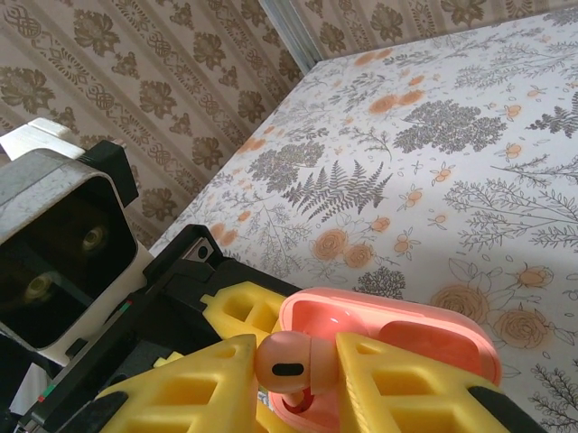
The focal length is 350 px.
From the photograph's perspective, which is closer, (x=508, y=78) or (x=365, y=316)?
(x=365, y=316)

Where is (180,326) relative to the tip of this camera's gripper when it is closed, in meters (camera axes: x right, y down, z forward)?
(-0.046, 0.009, 0.048)

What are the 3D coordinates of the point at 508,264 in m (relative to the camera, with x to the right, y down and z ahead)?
(0.159, 0.036, 0.256)

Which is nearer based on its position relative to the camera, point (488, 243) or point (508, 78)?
point (488, 243)

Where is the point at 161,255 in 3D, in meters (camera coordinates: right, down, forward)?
(-0.058, 0.017, 0.155)

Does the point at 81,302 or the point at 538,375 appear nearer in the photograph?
the point at 81,302

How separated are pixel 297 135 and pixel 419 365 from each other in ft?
1.758

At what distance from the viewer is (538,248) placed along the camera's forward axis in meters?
0.251

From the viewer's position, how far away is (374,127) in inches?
18.53

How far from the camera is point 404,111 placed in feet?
1.493

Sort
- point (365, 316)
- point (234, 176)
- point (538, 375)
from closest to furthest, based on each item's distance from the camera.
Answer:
point (365, 316), point (538, 375), point (234, 176)

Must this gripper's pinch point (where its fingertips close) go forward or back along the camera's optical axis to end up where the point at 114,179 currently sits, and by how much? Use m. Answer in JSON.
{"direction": "forward", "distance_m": 0.021}

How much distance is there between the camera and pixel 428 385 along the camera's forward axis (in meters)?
0.068

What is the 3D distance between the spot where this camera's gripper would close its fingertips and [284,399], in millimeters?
19

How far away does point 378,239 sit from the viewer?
0.341 metres

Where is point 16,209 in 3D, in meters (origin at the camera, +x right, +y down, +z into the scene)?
(-0.064, -0.002, 0.081)

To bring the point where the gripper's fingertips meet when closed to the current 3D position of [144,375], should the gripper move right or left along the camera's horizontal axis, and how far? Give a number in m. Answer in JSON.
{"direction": "left", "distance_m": 0.030}

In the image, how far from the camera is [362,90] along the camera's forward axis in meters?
0.556

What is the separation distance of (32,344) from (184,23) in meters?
0.692

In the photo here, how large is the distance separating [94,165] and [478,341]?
0.380ft

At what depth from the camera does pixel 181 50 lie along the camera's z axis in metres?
0.655

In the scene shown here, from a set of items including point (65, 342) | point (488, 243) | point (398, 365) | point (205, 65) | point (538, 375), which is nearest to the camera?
point (398, 365)

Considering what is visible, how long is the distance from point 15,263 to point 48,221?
1.2 cm

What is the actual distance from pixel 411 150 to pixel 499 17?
0.281 meters

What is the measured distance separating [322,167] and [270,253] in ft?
0.465

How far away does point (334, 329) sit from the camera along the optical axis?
0.339 feet

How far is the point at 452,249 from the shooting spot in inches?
11.41
